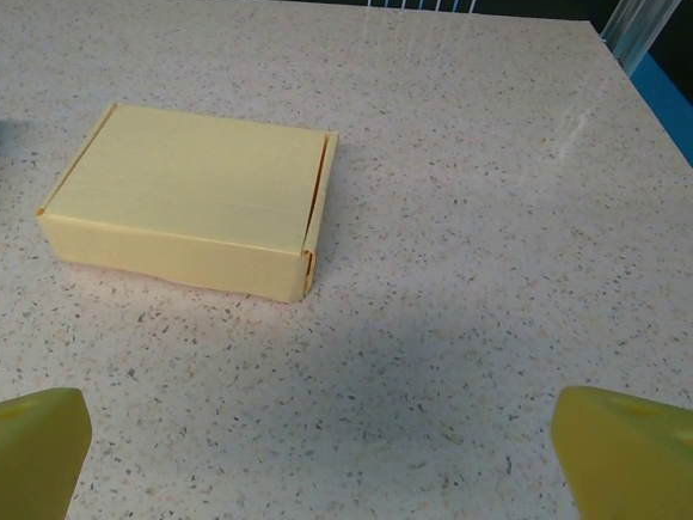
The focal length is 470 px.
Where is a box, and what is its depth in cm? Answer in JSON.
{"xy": [184, 197], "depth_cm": 25.7}
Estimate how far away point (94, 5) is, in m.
0.467
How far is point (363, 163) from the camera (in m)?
0.346
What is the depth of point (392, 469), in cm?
21.8
